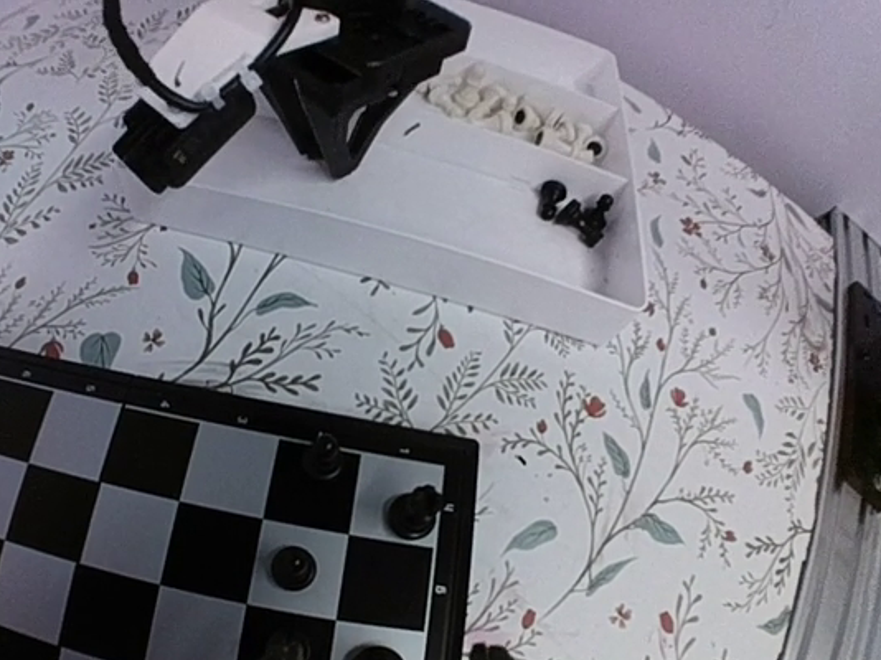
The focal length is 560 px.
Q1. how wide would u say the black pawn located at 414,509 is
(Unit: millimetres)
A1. 17 mm

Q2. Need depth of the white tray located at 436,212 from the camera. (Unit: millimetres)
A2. 295 mm

